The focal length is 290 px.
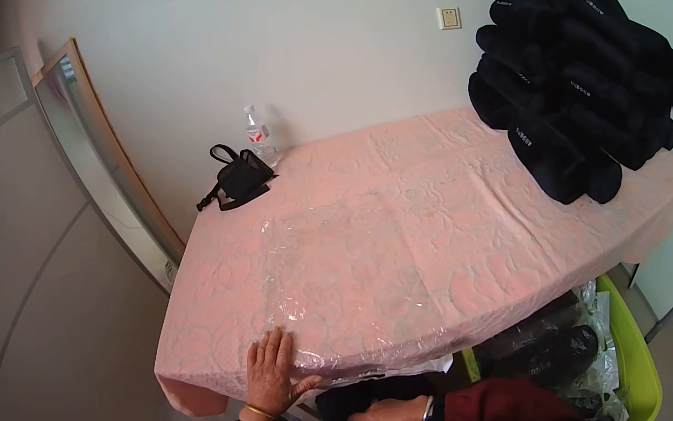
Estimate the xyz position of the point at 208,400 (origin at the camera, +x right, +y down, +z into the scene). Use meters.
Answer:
(-0.307, 0.461, 0.527)

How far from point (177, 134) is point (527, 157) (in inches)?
68.61

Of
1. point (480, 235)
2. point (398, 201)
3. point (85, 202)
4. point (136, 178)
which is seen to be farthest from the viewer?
point (136, 178)

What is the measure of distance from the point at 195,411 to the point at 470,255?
0.714 meters

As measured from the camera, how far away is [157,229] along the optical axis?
1.095 meters

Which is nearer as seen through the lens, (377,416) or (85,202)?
(377,416)

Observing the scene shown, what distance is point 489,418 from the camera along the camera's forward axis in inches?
11.43

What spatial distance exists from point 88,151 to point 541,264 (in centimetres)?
159.1

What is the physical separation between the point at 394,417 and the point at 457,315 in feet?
0.684

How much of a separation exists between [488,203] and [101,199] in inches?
62.29

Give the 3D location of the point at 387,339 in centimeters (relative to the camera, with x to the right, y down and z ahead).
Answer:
(8.2, 20.9, 42.5)

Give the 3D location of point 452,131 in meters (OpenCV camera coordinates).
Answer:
(0.384, -0.259, 0.865)

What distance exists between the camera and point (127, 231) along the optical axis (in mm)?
1295

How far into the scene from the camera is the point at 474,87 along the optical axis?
0.880 m

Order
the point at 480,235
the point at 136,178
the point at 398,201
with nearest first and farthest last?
1. the point at 480,235
2. the point at 398,201
3. the point at 136,178

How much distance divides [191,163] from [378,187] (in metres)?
1.310

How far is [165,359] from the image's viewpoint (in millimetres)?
447

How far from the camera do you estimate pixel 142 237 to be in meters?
1.413

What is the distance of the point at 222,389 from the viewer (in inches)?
19.38

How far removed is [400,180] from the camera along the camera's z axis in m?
0.734

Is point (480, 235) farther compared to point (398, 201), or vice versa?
point (398, 201)

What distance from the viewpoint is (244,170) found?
0.905 m

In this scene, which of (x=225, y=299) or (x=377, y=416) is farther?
(x=225, y=299)
